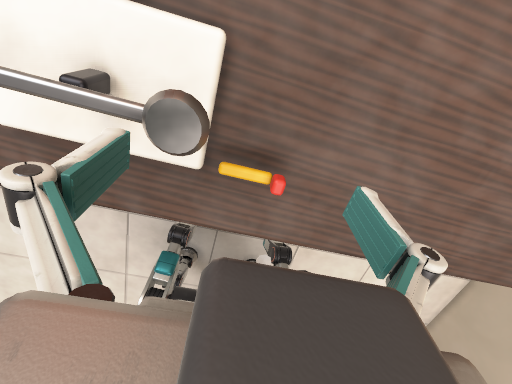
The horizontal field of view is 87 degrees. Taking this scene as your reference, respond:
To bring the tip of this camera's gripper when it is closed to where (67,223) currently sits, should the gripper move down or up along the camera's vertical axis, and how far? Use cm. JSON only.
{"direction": "down", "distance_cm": 2.0}

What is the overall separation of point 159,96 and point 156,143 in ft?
0.099

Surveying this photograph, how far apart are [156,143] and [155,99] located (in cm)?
2.8

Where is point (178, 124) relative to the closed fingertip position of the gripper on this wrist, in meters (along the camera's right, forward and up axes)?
(-0.043, -0.002, 0.033)

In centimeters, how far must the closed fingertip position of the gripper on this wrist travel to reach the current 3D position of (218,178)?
10.4

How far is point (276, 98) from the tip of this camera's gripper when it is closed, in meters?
0.096

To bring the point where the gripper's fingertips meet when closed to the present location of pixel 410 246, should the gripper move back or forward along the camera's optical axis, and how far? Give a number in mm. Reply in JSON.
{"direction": "back", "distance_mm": 44}

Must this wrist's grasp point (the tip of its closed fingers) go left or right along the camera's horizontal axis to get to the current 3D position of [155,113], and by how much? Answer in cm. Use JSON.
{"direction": "left", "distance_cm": 5.6}

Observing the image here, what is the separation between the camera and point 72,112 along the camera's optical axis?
0.737 ft

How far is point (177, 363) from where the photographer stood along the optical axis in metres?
0.043

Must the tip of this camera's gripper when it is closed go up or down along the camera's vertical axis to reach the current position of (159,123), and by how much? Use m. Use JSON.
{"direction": "up", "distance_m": 0.033}

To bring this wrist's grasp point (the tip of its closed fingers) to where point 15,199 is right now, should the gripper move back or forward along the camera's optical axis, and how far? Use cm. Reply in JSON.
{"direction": "back", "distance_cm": 7.5}

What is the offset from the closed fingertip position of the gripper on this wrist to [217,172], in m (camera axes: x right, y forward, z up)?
(-0.032, 0.096, 0.009)

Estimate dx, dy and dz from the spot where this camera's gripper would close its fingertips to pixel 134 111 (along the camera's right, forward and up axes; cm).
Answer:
(-7.2, 0.0, 4.2)

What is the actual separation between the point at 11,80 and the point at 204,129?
12.0 centimetres

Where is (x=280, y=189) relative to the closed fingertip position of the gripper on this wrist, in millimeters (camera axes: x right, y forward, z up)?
(28, 63, -8)

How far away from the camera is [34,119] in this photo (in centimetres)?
22.7

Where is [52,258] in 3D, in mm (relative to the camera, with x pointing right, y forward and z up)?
(-60, 79, -20)

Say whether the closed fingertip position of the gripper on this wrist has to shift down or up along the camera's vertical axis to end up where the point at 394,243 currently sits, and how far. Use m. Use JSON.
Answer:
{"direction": "down", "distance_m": 0.035}

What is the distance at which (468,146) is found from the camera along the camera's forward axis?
0.845 ft
